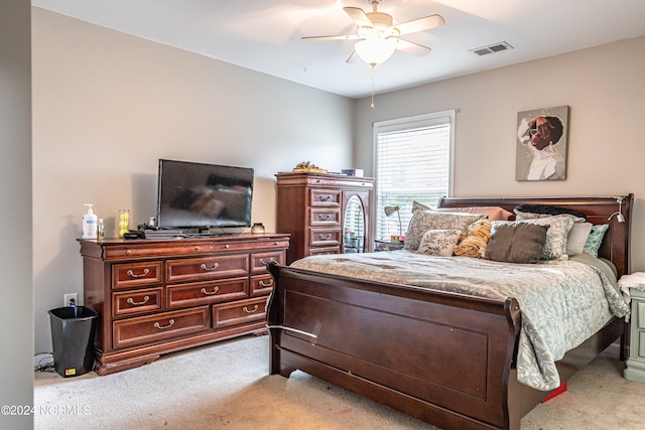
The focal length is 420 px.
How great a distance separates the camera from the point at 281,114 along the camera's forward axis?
4773 millimetres

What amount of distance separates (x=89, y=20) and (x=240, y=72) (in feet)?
4.76

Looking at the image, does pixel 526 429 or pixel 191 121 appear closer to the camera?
pixel 526 429

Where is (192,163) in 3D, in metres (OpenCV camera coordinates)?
(-1.12, -0.45, 3.63)

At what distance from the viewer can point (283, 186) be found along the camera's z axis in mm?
4609

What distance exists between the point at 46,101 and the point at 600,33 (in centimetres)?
439

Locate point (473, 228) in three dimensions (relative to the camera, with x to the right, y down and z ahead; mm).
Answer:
(1319, 115, 3662)

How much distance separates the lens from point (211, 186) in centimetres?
378

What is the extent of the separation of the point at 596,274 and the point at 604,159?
1.25 meters

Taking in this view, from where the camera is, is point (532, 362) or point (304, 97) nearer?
point (532, 362)

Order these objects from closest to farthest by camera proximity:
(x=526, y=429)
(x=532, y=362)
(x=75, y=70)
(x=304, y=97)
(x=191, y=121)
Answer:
1. (x=532, y=362)
2. (x=526, y=429)
3. (x=75, y=70)
4. (x=191, y=121)
5. (x=304, y=97)

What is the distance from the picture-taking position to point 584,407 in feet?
8.44

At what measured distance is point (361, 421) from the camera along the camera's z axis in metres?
2.36

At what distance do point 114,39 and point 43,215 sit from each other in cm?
154

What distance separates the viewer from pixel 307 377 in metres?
2.97

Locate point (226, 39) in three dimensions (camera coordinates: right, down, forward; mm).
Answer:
(-842, -1533, 3658)

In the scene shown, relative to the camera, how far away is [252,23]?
3.31 meters

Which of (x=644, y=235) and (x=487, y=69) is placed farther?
(x=487, y=69)

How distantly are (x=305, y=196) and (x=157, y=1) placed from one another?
85.3 inches

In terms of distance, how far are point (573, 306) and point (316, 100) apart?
3.69 m

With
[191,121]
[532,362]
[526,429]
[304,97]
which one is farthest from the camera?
[304,97]

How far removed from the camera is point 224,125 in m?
4.25

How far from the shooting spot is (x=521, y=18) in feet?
10.3
